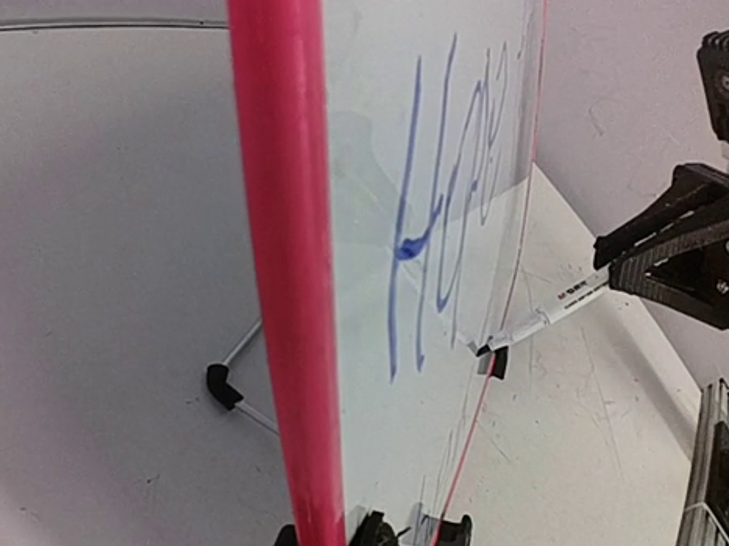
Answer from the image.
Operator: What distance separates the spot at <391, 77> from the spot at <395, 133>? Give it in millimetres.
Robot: 8 mm
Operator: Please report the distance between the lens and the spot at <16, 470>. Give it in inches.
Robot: 7.3 in
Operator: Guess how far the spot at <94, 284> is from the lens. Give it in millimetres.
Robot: 260 mm
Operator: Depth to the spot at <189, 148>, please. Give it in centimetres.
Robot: 36.2 cm
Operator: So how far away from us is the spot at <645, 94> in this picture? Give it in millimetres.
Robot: 666 mm
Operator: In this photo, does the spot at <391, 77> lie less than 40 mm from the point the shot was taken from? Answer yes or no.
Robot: no
